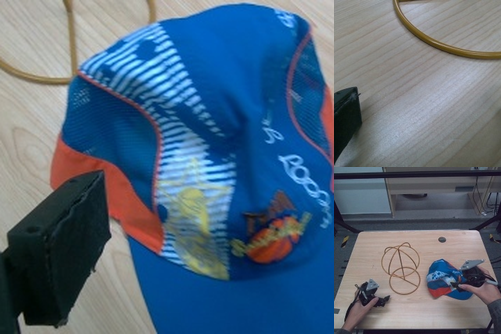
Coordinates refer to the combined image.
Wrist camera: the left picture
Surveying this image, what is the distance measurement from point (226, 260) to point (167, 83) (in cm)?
9.4

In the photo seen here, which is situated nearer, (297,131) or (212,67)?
(212,67)

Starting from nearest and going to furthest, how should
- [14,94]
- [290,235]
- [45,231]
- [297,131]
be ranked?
[45,231], [290,235], [297,131], [14,94]

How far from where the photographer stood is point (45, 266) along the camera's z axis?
66 mm

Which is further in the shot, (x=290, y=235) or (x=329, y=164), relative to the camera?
(x=329, y=164)

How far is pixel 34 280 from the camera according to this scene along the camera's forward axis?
68 mm

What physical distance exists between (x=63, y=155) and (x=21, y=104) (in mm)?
95

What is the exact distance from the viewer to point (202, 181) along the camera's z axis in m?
0.145

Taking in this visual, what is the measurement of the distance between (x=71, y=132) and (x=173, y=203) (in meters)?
0.076

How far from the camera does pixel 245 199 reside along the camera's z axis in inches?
5.33

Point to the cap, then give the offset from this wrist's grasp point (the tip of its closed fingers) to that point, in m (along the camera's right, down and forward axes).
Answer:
(216, 173), offset (0.004, -0.005, 0.032)

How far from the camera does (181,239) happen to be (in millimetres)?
165

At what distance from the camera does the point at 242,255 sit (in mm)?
149

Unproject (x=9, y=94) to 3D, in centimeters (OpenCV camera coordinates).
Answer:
(-12.8, -6.0, 26.0)

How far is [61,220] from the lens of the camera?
7.2 cm

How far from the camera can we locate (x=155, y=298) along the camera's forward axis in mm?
190

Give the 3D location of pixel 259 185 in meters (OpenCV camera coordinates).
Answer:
(0.042, 0.009, 0.135)

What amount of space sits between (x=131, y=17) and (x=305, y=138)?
0.210 meters
